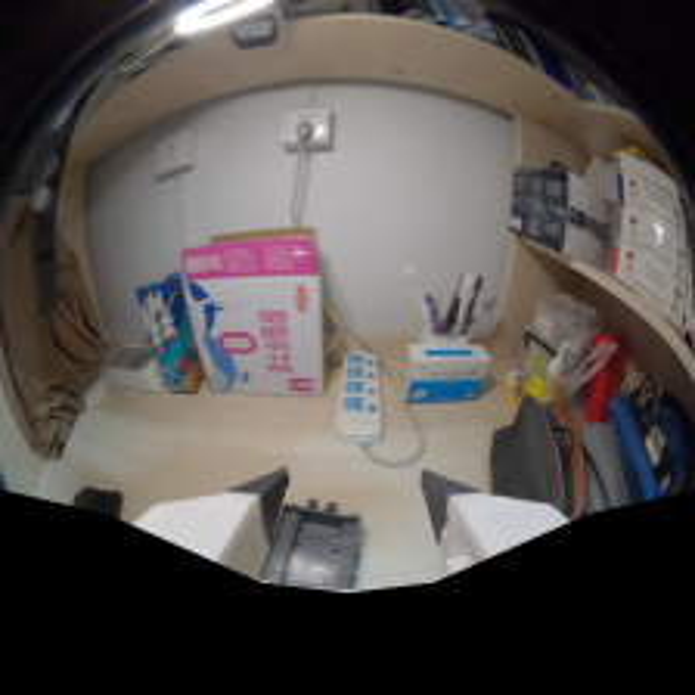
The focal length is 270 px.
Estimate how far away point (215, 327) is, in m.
0.404
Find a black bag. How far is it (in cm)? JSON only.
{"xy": [535, 451], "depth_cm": 25.1}
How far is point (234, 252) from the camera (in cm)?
34.1
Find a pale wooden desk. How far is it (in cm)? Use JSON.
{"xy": [187, 451], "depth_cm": 35.9}
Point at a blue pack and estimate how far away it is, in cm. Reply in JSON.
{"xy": [169, 333], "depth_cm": 39.9}
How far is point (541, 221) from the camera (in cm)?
32.2
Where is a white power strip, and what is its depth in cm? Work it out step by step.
Position in the image: (361, 395)
Edges: (339, 397), (380, 397)
Apparent span = 380 - 339 = 41 px
Real span ≈ 6.7 cm
Depth = focal length * real span / apparent span = 270 * 6.7 / 41 = 44.1 cm
